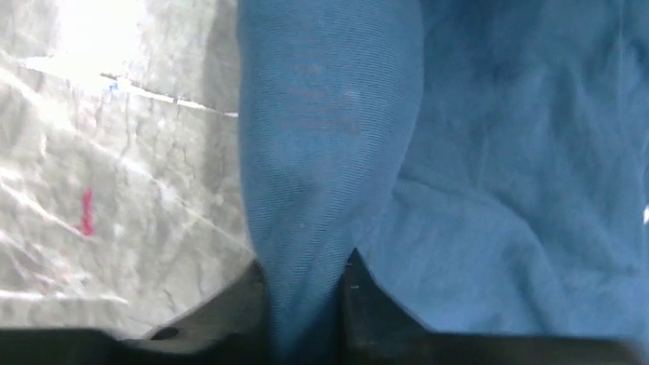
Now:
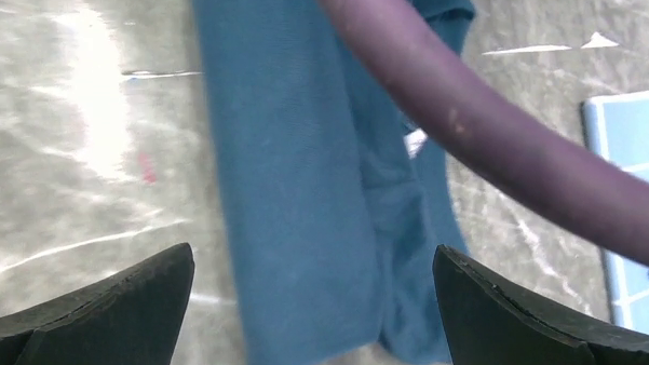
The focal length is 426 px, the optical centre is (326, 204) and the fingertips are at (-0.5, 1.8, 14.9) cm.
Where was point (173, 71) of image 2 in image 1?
[170, 94]
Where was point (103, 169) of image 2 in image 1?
[24, 196]
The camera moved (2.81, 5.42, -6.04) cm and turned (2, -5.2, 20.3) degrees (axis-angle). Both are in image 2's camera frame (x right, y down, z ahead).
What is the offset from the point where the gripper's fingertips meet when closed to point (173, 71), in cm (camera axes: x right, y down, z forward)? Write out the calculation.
Same point in image 1: (170, 94)
Lens distortion: small
Corrected for the turn = (170, 94) rotated by (-2, 5.2, -20.3) degrees = (188, 164)
Disparity in y = 164 − 71 = 93 px
Pixels from centre = 164 − 204 = -40 px
Depth = (focal length × move down − pixels from centre × move ahead) / disparity = (426 × 5.42 − (-40) × (-6.04)) / 93 = (2308.92 − 241.6) / 93 = 2067.32 / 93 = 22.2 cm
Right of the camera = (x − centre x) × depth / focal length = (173 − 326) × 22.2 / 426 = -8.0 cm
Down from the camera = (y − centre y) × depth / focal length = (71 − 204) × 22.2 / 426 = -6.9 cm
Offset = (right, down, depth) − fingertips = (-8.0, -6.9, 22.2) − (-0.5, 1.8, 14.9) = (-7.5, -8.7, 7.3) cm
Would closing now pinch that exact spot? no
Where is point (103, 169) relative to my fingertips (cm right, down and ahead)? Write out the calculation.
Same point in image 1: (24, 196)
Lens distortion: small
Corrected for the turn = (24, 196) rotated by (-2, 5.2, -20.3) degrees = (94, 304)
Disparity in y = 304 − 169 = 135 px
Pixels from centre = 304 − 204 = 100 px
Depth = (focal length × move down − pixels from centre × move ahead) / disparity = (426 × 5.42 − 100 × (-6.04)) / 135 = (2308.92 − (-604)) / 135 = 2912.92 / 135 = 21.6 cm
Right of the camera = (x − centre x) × depth / focal length = (103 − 326) × 21.6 / 426 = -11.3 cm
Down from the camera = (y − centre y) × depth / focal length = (169 − 204) × 21.6 / 426 = -1.8 cm
Offset = (right, down, depth) − fingertips = (-11.3, -1.8, 21.6) − (-0.5, 1.8, 14.9) = (-10.8, -3.6, 6.7) cm
Would closing now pinch that exact spot? no
